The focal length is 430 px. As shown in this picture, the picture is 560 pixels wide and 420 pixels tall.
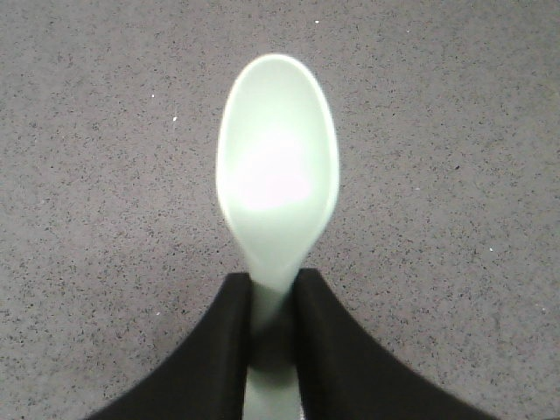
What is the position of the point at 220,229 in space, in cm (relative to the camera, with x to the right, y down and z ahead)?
(-4.8, 3.7, 41.6)

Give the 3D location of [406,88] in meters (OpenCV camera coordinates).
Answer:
(0.155, -0.118, 0.500)

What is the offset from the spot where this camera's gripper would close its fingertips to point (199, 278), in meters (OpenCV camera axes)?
(-0.065, 0.049, 0.275)

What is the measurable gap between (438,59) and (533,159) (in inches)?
6.17

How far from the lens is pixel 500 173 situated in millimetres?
462

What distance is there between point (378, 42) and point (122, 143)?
1.051ft

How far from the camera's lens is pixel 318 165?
4.27 inches

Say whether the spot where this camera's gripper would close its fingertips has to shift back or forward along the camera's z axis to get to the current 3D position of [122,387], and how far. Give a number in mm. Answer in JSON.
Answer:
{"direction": "forward", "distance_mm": 235}

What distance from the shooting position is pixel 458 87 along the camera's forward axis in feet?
1.66

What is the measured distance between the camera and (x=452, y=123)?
1.590 feet

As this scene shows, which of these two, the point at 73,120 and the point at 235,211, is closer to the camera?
the point at 235,211

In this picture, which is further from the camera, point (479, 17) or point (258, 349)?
point (479, 17)

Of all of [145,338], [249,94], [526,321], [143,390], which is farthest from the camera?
[526,321]

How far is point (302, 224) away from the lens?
0.356ft

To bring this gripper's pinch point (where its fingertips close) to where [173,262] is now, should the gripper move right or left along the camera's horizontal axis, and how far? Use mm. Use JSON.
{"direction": "left", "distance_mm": 89}

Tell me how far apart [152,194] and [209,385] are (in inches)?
14.72

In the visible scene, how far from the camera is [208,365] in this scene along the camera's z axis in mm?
74

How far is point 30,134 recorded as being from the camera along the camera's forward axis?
0.44 m

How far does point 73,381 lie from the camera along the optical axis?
35.5 centimetres

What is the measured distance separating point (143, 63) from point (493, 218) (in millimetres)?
408

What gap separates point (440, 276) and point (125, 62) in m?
0.40

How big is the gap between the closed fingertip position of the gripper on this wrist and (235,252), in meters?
0.29

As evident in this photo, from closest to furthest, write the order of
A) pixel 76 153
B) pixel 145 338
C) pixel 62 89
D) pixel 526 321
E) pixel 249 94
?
pixel 249 94 → pixel 145 338 → pixel 526 321 → pixel 76 153 → pixel 62 89

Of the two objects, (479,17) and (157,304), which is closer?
(157,304)

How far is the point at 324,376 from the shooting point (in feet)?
0.24

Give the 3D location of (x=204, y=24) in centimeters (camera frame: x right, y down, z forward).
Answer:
(-7.9, -19.8, 52.0)

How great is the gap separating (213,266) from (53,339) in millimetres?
144
